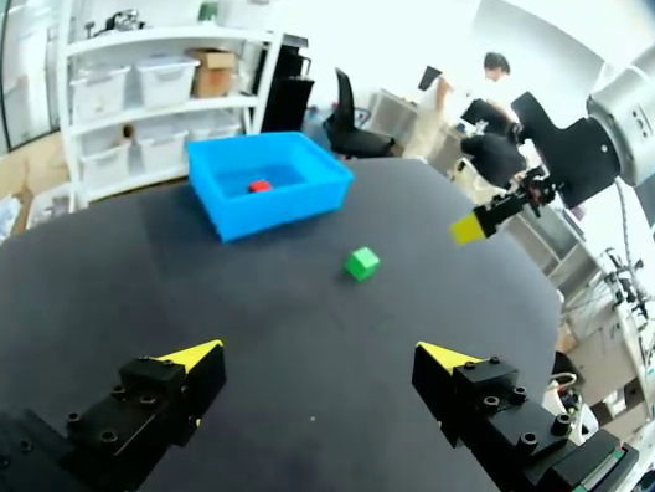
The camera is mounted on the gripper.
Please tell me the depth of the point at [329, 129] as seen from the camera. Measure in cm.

The point at [329, 129] sits about 162.4 centimeters away.

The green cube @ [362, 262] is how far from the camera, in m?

The camera is 0.347 meters from the green cube @ [362, 262].

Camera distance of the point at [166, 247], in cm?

Roughly 29.2 centimeters.

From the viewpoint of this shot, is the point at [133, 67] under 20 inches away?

no

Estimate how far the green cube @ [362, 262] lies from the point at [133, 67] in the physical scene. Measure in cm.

140.8 centimeters

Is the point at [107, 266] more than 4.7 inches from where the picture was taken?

yes

